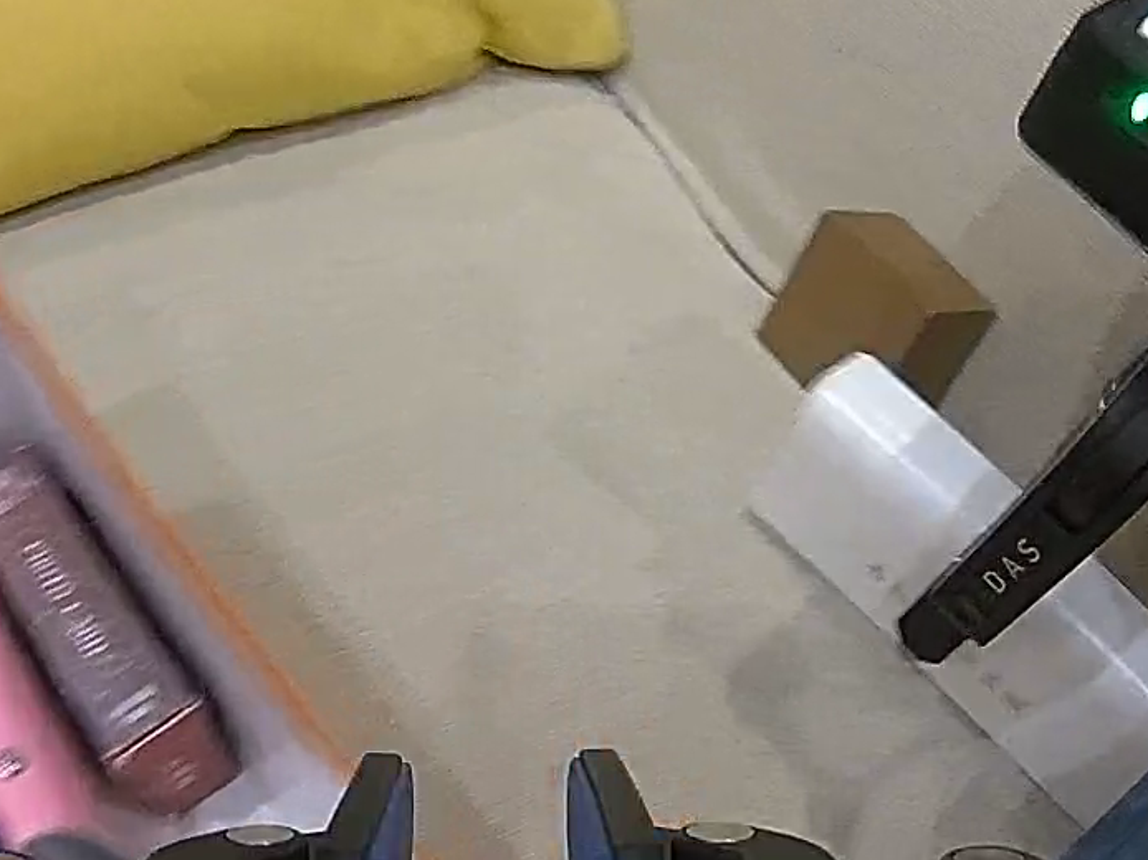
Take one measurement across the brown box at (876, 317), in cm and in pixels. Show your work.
True size ≈ 7.0 cm
Opposite edges: (794, 263), (959, 372)
Apparent size = √((959 - 794)² + (372 - 263)²) = 198 px
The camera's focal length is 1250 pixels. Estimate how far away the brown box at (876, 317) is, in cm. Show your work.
Distance from the camera = focal length × true size / apparent size = 1250 × 7.0 / 198 = 44.2 cm
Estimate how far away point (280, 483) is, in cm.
37.8
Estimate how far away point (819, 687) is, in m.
0.361
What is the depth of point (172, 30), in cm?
42.0
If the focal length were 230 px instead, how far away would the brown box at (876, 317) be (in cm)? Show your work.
Distance from the camera = focal length × true size / apparent size = 230 × 7.0 / 198 = 8.1 cm
